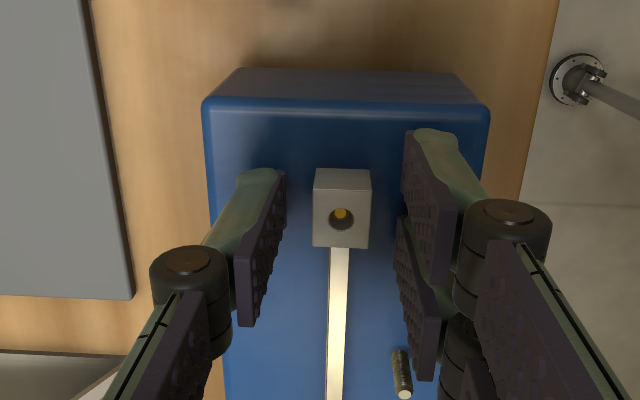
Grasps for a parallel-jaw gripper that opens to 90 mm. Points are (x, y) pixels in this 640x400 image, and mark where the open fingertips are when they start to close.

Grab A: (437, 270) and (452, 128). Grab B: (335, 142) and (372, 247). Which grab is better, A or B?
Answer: B

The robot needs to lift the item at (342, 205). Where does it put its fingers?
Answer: [[277, 198], [406, 203]]

